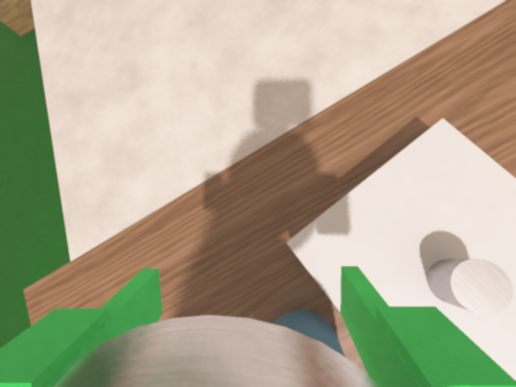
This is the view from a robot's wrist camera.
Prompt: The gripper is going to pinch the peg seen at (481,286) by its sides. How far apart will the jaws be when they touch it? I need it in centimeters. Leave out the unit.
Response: 2.9

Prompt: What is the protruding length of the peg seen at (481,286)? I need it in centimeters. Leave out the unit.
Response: 3.8

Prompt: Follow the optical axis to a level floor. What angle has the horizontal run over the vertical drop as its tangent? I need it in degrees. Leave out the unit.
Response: 18

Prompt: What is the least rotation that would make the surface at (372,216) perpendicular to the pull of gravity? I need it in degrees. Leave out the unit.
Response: 0

